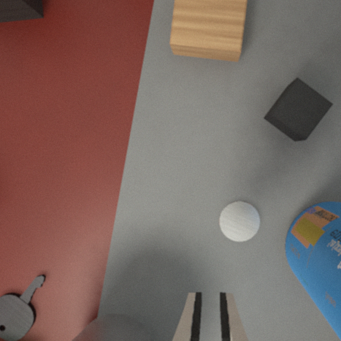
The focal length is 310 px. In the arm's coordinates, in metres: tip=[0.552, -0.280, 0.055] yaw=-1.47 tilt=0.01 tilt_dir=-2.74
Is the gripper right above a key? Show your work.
Key: pixel (14, 312)
Going straight down, the gripper lands at: (210, 250)
Gap right in the picture ≈ -0.118 m
Gap up in the picture ≈ -0.038 m
Picture right, in the arm's axes = (cos(yaw), sin(yaw)) = (cos(-1.47), sin(-1.47)) = (0.101, -0.995)
Picture up, in the arm's axes = (-sin(yaw), cos(yaw)) = (0.995, 0.101)
Move = gap right × picture right + gap up × picture up = -0.118 × (0.101, -0.995) + (-0.038) × (0.995, 0.101) = (-0.050, 0.114) m
Goal = tip + move = (0.552, -0.280) + (-0.050, 0.114) = (0.502, -0.166) m
Length of the move = √((-0.050)² + 0.114²) = 0.124 m
Lined up (within 0.02 m)? 0.124 ≥ 0.02, so no
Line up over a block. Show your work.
Block: pixel (209, 23)
Going straight down, the gripper lands at: (210, 250)
Gap right in the picture ≈ -0.002 m
Gap up in the picture ≈ 0.127 m
Picture right, in the arm's axes = (cos(yaw), sin(yaw)) = (cos(-1.47), sin(-1.47)) = (0.101, -0.995)
Picture up, in the arm's axes = (-sin(yaw), cos(yaw)) = (0.995, 0.101)
Move = gap right × picture right + gap up × picture up = -0.002 × (0.101, -0.995) + 0.127 × (0.995, 0.101) = (0.126, 0.015) m
Goal = tip + move = (0.552, -0.280) + (0.126, 0.015) = (0.678, -0.265) m
Length of the move = √(0.126² + 0.015²) = 0.127 m
Lined up to begin with (within 0.02 m)? 0.127 ≥ 0.02, so no
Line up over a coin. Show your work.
Coin: pixel (239, 221)
Going straight down, the gripper lands at: (210, 250)
Gap right in the picture ≈ 0.017 m
Gap up in the picture ≈ 0.019 m
Picture right, in the arm's axes = (cos(yaw), sin(yaw)) = (cos(-1.47), sin(-1.47)) = (0.101, -0.995)
Picture up, in the arm's axes = (-sin(yaw), cos(yaw)) = (0.995, 0.101)
Move = gap right × picture right + gap up × picture up = 0.017 × (0.101, -0.995) + 0.019 × (0.995, 0.101) = (0.021, -0.015) m
Goal = tip + move = (0.552, -0.280) + (0.021, -0.015) = (0.573, -0.295) m
Length of the move = √(0.021² + (-0.015)²) = 0.026 m
Lined up to begin with (within 0.02 m)? 0.026 ≥ 0.02, so no
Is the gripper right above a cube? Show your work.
Cube: pixel (298, 110)
Going straight down, the gripper lands at: (210, 250)
Gap right in the picture ≈ 0.044 m
Gap up in the picture ≈ 0.082 m
Picture right, in the arm's axes = (cos(yaw), sin(yaw)) = (cos(-1.47), sin(-1.47)) = (0.101, -0.995)
Picture up, in the arm's axes = (-sin(yaw), cos(yaw)) = (0.995, 0.101)
Move = gap right × picture right + gap up × picture up = 0.044 × (0.101, -0.995) + 0.082 × (0.995, 0.101) = (0.086, -0.035) m
Goal = tip + move = (0.552, -0.280) + (0.086, -0.035) = (0.638, -0.315) m
Length of the move = √(0.086² + (-0.035)²) = 0.093 m
Lined up (within 0.02 m)? 0.093 ≥ 0.02, so no
